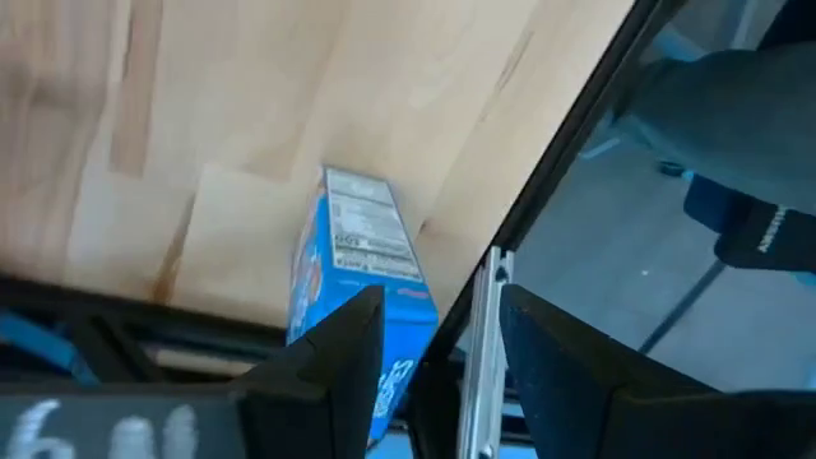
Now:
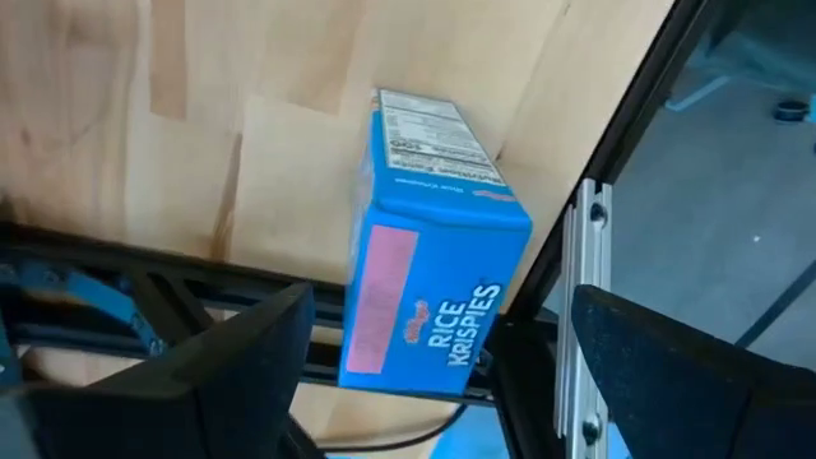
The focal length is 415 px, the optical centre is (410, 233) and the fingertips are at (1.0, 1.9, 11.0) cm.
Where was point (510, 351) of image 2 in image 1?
[425, 389]
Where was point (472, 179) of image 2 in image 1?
[397, 276]
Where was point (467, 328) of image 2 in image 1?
[387, 390]
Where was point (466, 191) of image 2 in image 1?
[391, 290]
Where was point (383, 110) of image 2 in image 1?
[329, 196]
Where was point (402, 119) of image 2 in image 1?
[344, 208]
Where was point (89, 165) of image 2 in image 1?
[37, 213]
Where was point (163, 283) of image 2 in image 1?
[104, 327]
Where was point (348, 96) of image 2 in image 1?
[298, 165]
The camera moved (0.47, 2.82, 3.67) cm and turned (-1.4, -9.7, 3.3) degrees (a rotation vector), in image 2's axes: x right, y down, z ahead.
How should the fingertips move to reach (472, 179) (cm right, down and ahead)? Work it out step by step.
Same point in image 1: (397, 276)
Lens distortion: small
Without the rotation = (397, 276) rotated by (1.4, 9.7, -3.3) degrees = (470, 265)
Disparity in y = 265 - 179 = 86 px
Pixels from centre = 265 - 233 = 32 px
Depth = (focal length · move down - pixels from centre · move ahead) / disparity = (415 · 2.82 - 32 · 3.67) / 86 = (1170.3 - 117.44) / 86 = 1052.86 / 86 = 12.2 cm
Right of the camera = (x - centre x) · depth / focal length = (472 - 410) · 12.2 / 415 = 1.8 cm
Down from the camera = (y - centre y) · depth / focal length = (179 - 233) · 12.2 / 415 = -1.6 cm
Offset = (right, down, depth) - fingertips = (1.8, -1.6, 12.2) - (1.0, 1.9, 11.0) = (0.8, -3.5, 1.2) cm
Between the fingers? no
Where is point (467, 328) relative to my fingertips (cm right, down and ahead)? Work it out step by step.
Same point in image 1: (387, 390)
Lens distortion: small
Without the rotation = (387, 390) rotated by (1.4, 9.7, -3.3) degrees = (466, 379)
Disparity in y = 379 - 328 = 51 px
Pixels from centre = 379 - 233 = 146 px
Depth = (focal length · move down - pixels from centre · move ahead) / disparity = (415 · 2.82 - 146 · 3.67) / 51 = (1170.3 - 535.82) / 51 = 634.48 / 51 = 12.4 cm
Right of the camera = (x - centre x) · depth / focal length = (467 - 410) · 12.4 / 415 = 1.7 cm
Down from the camera = (y - centre y) · depth / focal length = (328 - 233) · 12.4 / 415 = 2.8 cm
Offset = (right, down, depth) - fingertips = (1.7, 2.8, 12.4) - (1.0, 1.9, 11.0) = (0.7, 0.9, 1.4) cm
Between the fingers? maybe
